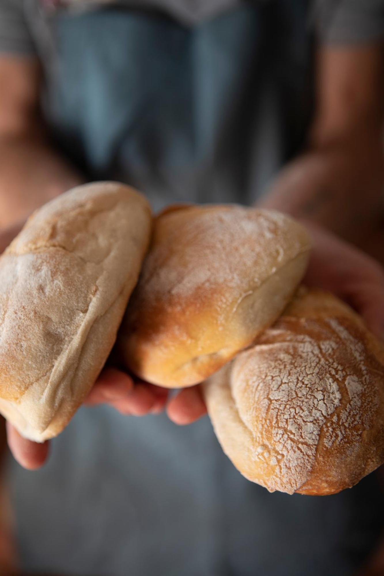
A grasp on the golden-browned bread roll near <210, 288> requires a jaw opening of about 6.9 centimetres.
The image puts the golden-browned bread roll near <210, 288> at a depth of 32.1 centimetres.
